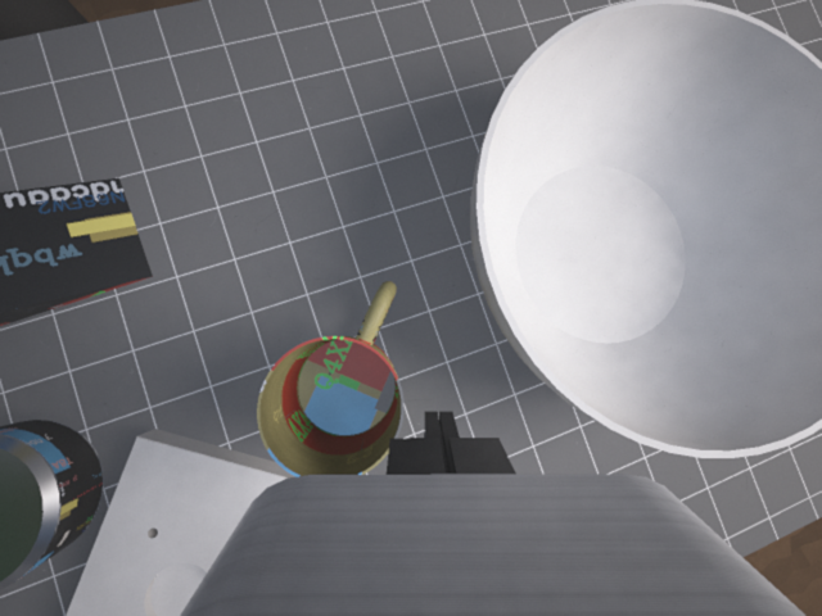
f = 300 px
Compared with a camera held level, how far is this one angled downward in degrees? 83°
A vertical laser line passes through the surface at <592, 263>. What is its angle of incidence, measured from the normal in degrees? 0°
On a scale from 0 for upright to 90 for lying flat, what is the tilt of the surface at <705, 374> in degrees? 41°
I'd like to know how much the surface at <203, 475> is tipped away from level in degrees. 0°
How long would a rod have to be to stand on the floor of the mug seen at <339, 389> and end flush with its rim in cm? 6.6 centimetres
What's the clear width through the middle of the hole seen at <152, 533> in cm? 0.6 centimetres
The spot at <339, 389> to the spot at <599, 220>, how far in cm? 23.8 centimetres
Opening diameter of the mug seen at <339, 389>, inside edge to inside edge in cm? 6.8 centimetres
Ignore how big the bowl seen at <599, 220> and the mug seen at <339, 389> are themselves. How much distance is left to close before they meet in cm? 4.8 centimetres
